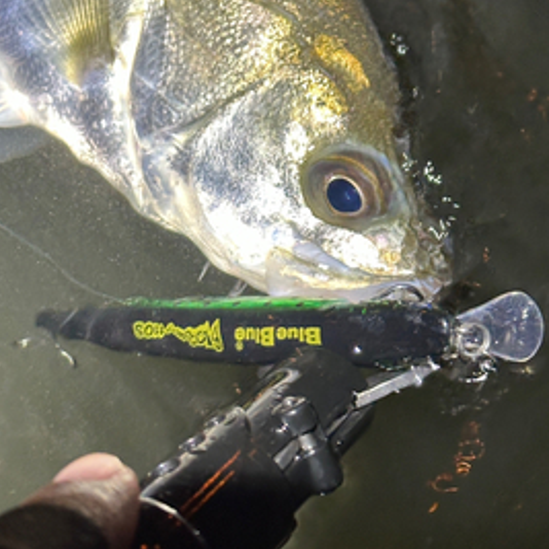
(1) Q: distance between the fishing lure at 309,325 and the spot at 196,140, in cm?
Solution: 5.5 cm
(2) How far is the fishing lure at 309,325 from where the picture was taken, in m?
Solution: 0.208 m
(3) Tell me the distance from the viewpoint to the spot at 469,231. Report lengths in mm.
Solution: 253 mm
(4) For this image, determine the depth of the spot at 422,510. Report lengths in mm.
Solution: 297 mm
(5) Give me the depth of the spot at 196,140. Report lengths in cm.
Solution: 20.7 cm
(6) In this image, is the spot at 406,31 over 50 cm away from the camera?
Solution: no
